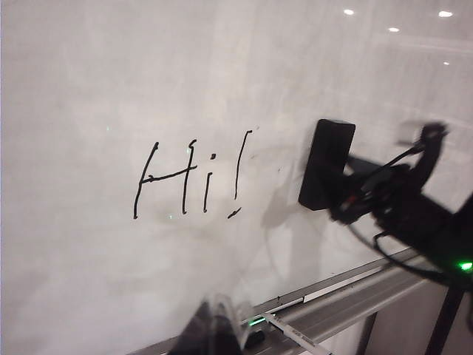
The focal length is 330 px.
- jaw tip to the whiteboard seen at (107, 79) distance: 24.5 centimetres
